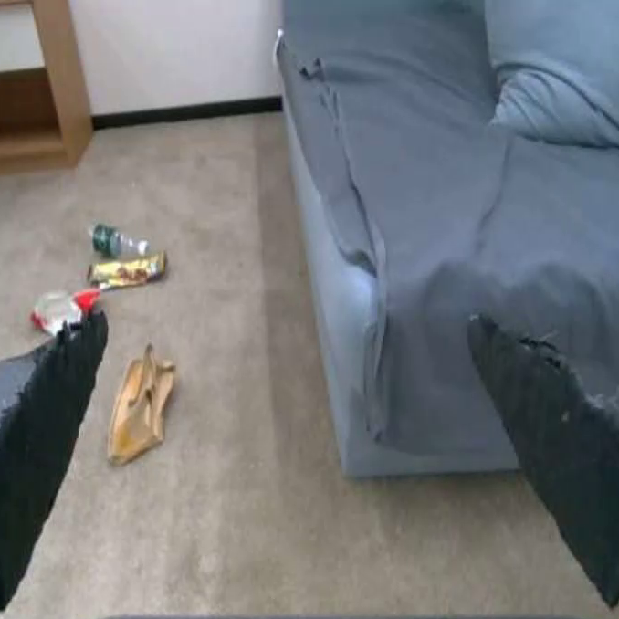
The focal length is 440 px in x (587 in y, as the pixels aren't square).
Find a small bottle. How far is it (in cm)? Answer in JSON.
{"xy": [111, 243], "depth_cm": 120.3}
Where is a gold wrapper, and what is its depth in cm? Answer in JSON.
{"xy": [111, 275], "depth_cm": 115.2}
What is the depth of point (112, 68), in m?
1.813
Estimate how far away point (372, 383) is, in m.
0.544
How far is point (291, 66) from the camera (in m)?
1.171
